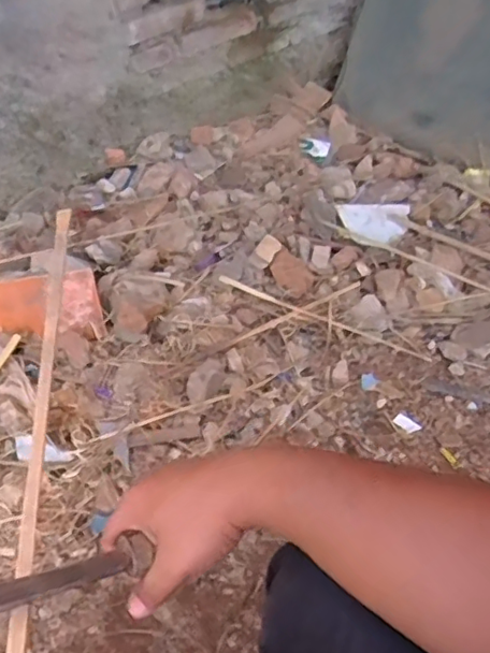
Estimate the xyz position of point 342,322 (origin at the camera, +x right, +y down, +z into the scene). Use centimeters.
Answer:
(17.7, -0.7, 113.9)

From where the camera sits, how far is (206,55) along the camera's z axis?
1501mm

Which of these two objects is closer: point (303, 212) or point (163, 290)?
point (163, 290)

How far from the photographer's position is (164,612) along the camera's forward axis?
836 millimetres

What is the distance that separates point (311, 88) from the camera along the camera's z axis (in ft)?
5.521

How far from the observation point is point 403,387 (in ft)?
3.529

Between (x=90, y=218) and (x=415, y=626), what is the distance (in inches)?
44.10

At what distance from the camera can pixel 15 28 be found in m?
1.193

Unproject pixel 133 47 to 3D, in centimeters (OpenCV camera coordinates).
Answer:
(-24.0, -60.3, 137.5)

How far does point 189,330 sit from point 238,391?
14.2cm

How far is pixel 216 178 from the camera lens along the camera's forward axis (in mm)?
1461

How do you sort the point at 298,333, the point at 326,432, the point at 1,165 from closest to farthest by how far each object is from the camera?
the point at 326,432 → the point at 298,333 → the point at 1,165

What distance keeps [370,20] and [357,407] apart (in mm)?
1019

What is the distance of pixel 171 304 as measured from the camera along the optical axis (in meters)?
1.154

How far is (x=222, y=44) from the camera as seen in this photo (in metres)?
1.501

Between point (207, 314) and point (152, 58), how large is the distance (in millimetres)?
650

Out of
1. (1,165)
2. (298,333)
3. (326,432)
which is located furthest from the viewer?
(1,165)

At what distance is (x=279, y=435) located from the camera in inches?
39.73

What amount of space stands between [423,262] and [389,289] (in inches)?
3.91

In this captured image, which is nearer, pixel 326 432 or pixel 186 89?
pixel 326 432

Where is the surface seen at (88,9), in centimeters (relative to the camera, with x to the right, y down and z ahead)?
(-31.0, -63.1, 126.7)

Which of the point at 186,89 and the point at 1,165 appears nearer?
the point at 1,165

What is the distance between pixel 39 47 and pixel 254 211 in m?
0.525
